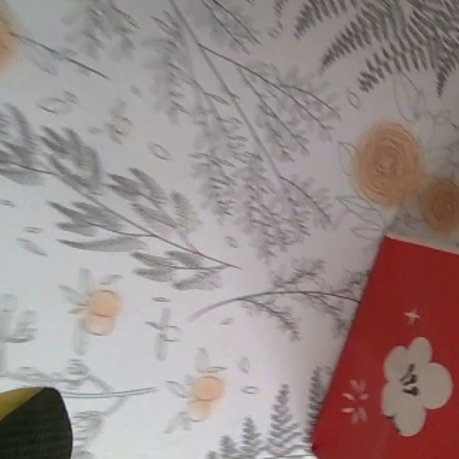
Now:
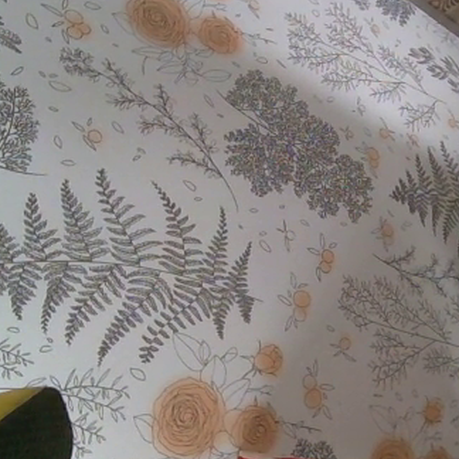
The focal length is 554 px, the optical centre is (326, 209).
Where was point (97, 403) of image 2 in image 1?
[309, 113]
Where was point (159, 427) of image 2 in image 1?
[359, 163]
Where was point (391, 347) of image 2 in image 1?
out of view
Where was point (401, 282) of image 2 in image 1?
out of view
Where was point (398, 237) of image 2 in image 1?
out of view
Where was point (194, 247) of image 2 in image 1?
out of view
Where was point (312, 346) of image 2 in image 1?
out of view
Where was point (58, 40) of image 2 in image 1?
out of view
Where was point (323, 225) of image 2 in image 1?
out of view
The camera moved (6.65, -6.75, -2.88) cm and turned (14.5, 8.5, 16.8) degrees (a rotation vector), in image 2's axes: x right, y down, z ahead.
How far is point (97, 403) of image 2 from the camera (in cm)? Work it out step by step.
Same point in image 1: (309, 113)
Lens distortion: small
Corrected for the turn = (309, 113) rotated by (-14.5, -8.5, -16.8) degrees = (220, 273)
Shift in y = 273 - 403 = -130 px
Pixels from centre = 273 - 209 = 64 px
Depth = (focal length × move down - pixels from centre × move ahead) / shift = (554 × (-6.75) - 64 × (-2.88)) / (-130) = (-3739.5 - (-184.32)) / (-130) = -3555.18 / (-130) = 27.3 cm
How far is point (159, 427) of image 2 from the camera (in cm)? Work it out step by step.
Same point in image 1: (359, 163)
Lens distortion: small
Corrected for the turn = (359, 163) rotated by (-14.5, -8.5, -16.8) degrees = (283, 307)
Shift in x = 283 - 159 = 124 px
Pixels from centre = 283 - 326 = -43 px
Depth = (focal length × move right - pixels from centre × move ahead) / shift = (554 × 6.65 - (-43) × (-2.88)) / 124 = (3684.1 - 123.84) / 124 = 3560.26 / 124 = 28.7 cm
